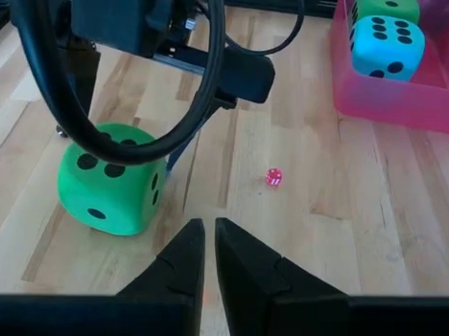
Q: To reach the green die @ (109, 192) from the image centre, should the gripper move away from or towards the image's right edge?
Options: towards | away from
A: away from
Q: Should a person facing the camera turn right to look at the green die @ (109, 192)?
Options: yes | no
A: yes
